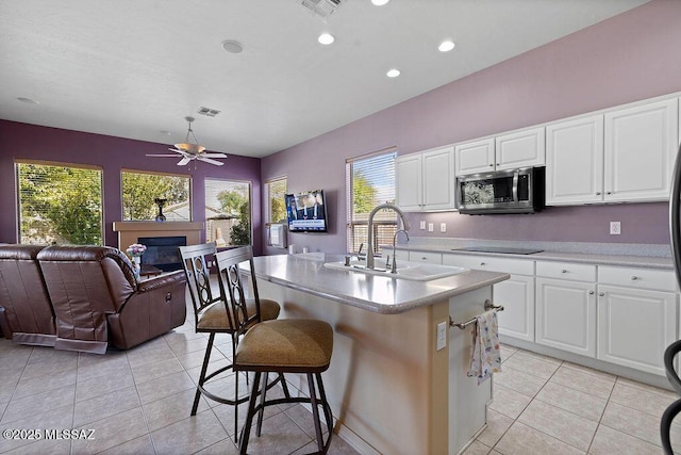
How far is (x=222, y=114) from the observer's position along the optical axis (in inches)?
196

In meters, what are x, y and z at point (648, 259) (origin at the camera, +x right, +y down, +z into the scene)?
(2.37, 0.25, 2.42)

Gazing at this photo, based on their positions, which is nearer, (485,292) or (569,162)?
(485,292)

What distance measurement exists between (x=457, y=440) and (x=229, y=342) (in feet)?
8.05

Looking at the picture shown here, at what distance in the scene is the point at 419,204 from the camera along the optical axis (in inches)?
160

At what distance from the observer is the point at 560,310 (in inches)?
105

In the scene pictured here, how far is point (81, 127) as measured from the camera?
5.49 meters

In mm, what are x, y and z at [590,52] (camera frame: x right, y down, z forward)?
(2302, -1610, 2904)

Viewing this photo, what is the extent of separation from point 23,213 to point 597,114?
8018 millimetres

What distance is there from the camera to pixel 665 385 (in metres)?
2.24

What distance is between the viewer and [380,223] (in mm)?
5027

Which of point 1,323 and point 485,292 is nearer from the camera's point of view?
point 485,292

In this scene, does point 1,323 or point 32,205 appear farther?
point 32,205

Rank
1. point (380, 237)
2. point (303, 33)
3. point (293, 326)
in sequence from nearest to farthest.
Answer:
1. point (293, 326)
2. point (303, 33)
3. point (380, 237)

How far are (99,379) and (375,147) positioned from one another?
430cm

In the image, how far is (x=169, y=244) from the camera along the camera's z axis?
6.57 m

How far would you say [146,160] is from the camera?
252 inches

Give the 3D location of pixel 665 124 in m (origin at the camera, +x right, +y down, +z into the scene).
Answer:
(2.46, -0.78, 2.38)

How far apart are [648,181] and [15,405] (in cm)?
495

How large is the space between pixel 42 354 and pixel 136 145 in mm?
4501

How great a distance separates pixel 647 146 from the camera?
2465 mm

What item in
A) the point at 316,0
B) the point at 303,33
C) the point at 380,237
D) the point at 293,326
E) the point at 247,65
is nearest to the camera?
the point at 293,326

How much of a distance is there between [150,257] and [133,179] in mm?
1601
